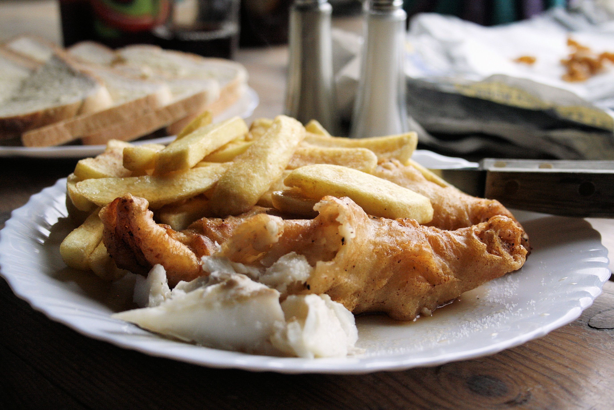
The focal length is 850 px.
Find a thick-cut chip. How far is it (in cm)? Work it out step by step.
Position in the image: (153, 186)
Edges: (78, 193), (218, 178)
Apparent size = √((218 − 78)² + (193 − 178)²) = 141 px
Physical size ≈ 6.4 cm
Depth = focal length × physical size / apparent size = 850 × 6.4 / 141 = 38.6 cm
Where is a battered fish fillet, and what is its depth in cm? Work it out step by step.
Position in the image: (333, 253)
Edges: (106, 234), (521, 265)
Apparent size = √((521 − 106)² + (265 − 234)²) = 416 px
Physical size ≈ 17.3 cm
Depth = focal length × physical size / apparent size = 850 × 17.3 / 416 = 35.3 cm
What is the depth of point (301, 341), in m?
0.312
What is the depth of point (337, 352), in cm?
32.1
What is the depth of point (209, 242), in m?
0.359
